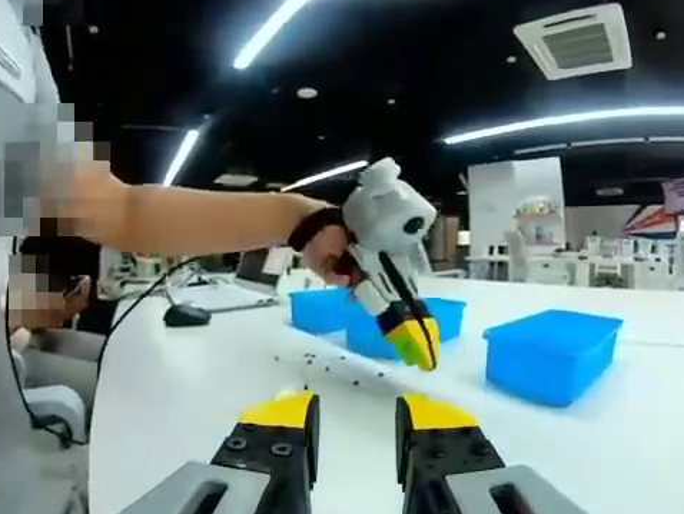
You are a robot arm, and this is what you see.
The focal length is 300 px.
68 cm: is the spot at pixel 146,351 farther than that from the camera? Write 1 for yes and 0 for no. 0
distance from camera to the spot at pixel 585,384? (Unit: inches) 7.9
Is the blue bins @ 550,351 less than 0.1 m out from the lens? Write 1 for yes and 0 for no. 0
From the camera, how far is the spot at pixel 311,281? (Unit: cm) 83.8
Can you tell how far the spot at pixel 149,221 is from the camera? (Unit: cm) 28.4
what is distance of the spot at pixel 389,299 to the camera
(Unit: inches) 10.5
